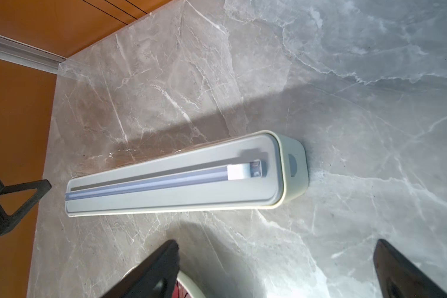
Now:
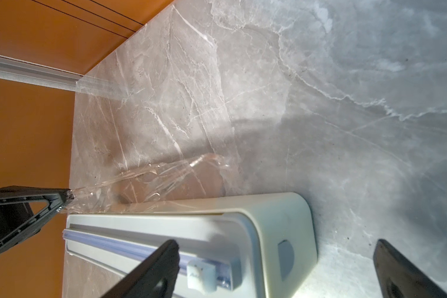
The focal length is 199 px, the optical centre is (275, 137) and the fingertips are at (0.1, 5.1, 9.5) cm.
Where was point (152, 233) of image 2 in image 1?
[184, 165]
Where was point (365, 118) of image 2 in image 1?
[343, 85]
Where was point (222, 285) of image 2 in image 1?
[254, 175]
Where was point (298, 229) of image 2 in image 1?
[298, 157]
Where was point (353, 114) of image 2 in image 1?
[335, 82]
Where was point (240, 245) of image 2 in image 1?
[266, 151]
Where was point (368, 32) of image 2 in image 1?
[346, 29]
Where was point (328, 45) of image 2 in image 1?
[319, 37]
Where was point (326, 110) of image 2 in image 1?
[317, 80]
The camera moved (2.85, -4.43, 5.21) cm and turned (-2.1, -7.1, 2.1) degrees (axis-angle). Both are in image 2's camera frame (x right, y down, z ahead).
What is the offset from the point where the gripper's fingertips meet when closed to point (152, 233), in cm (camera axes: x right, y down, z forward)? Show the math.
Same point in image 1: (184, 165)
Lens distortion: small
With the camera's turn undone = (184, 165) rotated by (2.1, 7.1, -2.1) degrees = (214, 159)
Parallax in y = 159 - 233 = -74 px
Pixels from centre = 159 - 137 = 22 px
Depth = (focal length * move down - pixels from centre * move ahead) / parallax = (199 * (-4.43) - 22 * 5.21) / (-74) = (-881.57 - 114.62) / (-74) = -996.19 / (-74) = 13.5 cm
Right of the camera ≈ -8.3 cm
Down from the camera ≈ 6.1 cm
From the fingertips = (right, down, depth) - fingertips = (-8.3, 6.1, 13.5) - (0.1, 5.1, 9.5) = (-8.4, 1.0, 4.0) cm
Is that point where the fingertips would close? no
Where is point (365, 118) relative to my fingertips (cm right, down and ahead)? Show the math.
Same point in image 1: (343, 85)
Lens distortion: small, but non-square pixels can throw off triangulation
Estimated depth ≈ 12.4 cm
Right of the camera = (x - centre x) * depth / focal length = (365 - 275) * 12.4 / 199 = 5.6 cm
Down from the camera = (y - centre y) * depth / focal length = (118 - 137) * 12.4 / 199 = -1.2 cm
From the fingertips = (right, down, depth) - fingertips = (5.6, -1.2, 12.4) - (0.1, 5.1, 9.5) = (5.5, -6.3, 2.9) cm
Is that point where the fingertips would close? no
